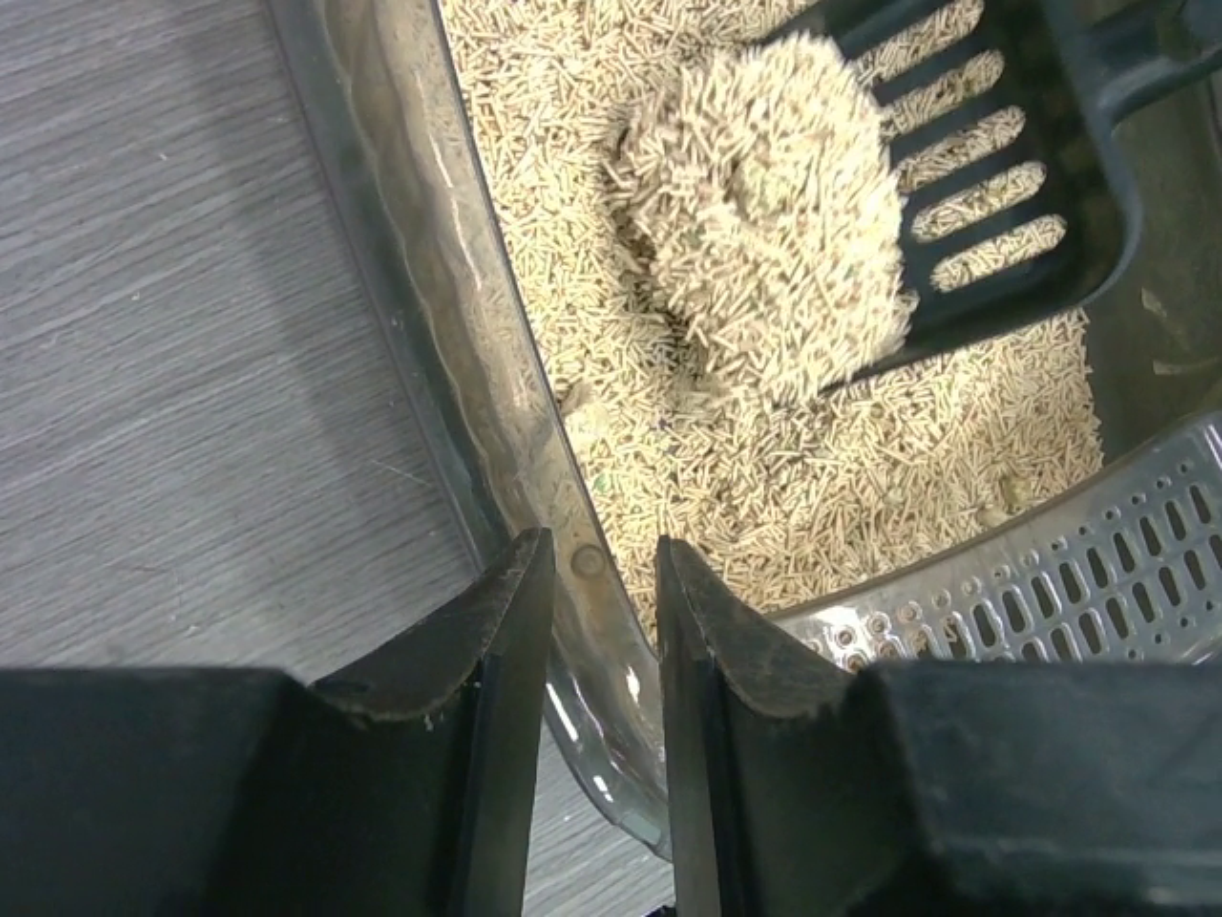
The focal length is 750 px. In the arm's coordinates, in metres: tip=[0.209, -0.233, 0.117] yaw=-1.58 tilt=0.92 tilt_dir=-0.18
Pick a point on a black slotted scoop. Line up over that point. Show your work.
Black slotted scoop: pixel (1075, 77)
Spot straight below the gripper: (597, 545)
Offset right in the picture ≈ 0.124 m
Offset up in the picture ≈ 0.117 m
Picture right, in the arm's axes = (cos(yaw), sin(yaw)) = (cos(-1.58), sin(-1.58)) = (-0.009, -1.000)
Picture up, in the arm's axes = (-sin(yaw), cos(yaw)) = (1.000, -0.009)
Move = offset right * picture right + offset up * picture up = 0.124 * (-0.009, -1.000) + 0.117 * (1.000, -0.009) = (0.116, -0.125) m
New position = tip + move = (0.209, -0.233) + (0.116, -0.125) = (0.325, -0.358) m
Length of the move = sqrt(0.116^2 + (-0.125)^2) = 0.171 m
Lined up already (within 0.02 m)? 0.171 >= 0.02, so no
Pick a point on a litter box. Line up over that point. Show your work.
Litter box: pixel (1110, 572)
Spot straight below the gripper: (597, 545)
Offset right in the picture ≈ 0.149 m
Offset up in the picture ≈ -0.010 m
Picture right, in the arm's axes = (cos(yaw), sin(yaw)) = (cos(-1.58), sin(-1.58)) = (-0.009, -1.000)
Picture up, in the arm's axes = (-sin(yaw), cos(yaw)) = (1.000, -0.009)
Move = offset right * picture right + offset up * picture up = 0.149 * (-0.009, -1.000) + (-0.010) * (1.000, -0.009) = (-0.011, -0.149) m
New position = tip + move = (0.209, -0.233) + (-0.011, -0.149) = (0.198, -0.382) m
Length of the move = sqrt((-0.011)^2 + (-0.149)^2) = 0.149 m
Lined up already (within 0.02 m)? 0.149 >= 0.02, so no
